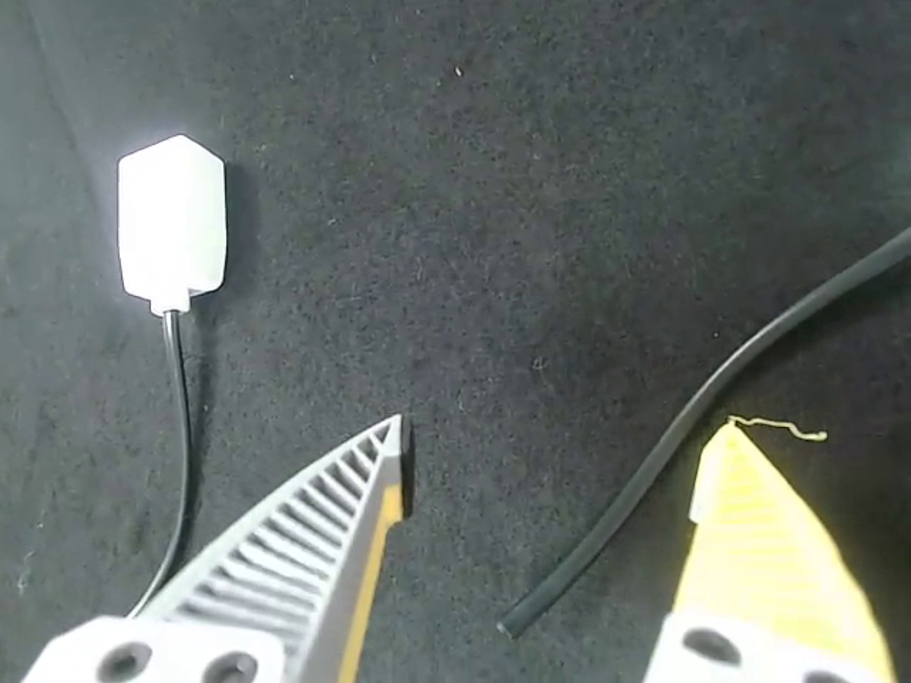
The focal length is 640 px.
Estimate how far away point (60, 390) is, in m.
0.315
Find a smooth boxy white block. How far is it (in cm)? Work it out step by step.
Pixel: (172, 231)
Endpoints: (118, 225), (225, 225)
Size in the image = 225 - 118 = 107 px
Actual size ≈ 4.4 cm
Distance from the camera = focal length * actual size / size in the image = 640 * 4.4 / 107 = 26.3 cm
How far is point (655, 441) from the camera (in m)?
0.172
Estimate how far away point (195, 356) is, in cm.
27.1
